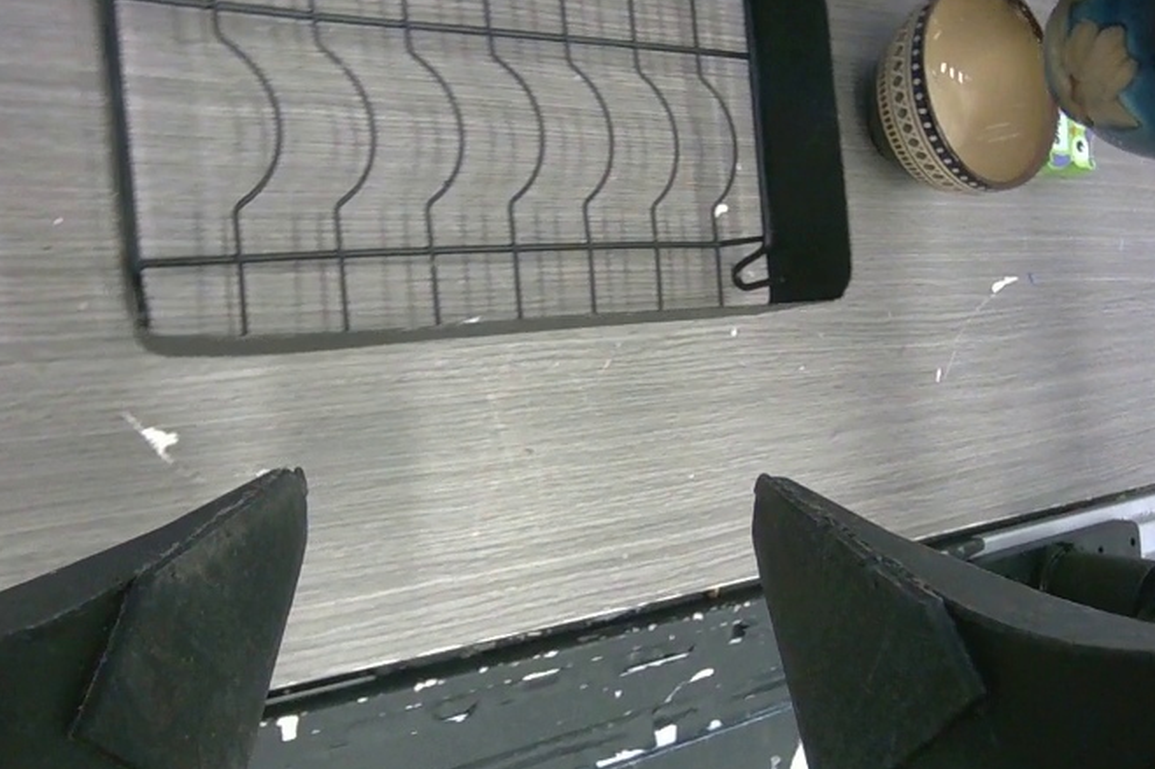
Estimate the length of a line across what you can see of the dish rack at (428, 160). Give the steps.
Physical size ≈ 29.4 cm
Opposite edges: (114, 167), (842, 167)
Size in pixels = 842 - 114 = 728 px
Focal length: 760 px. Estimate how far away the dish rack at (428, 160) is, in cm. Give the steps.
Depth = focal length * physical size / size in pixels = 760 * 29.4 / 728 = 30.7 cm
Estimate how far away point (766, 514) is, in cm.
14.4
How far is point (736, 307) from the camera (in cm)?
37.3
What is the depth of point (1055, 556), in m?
0.47
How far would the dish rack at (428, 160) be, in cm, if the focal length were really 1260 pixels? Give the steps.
Depth = focal length * physical size / size in pixels = 1260 * 29.4 / 728 = 50.9 cm
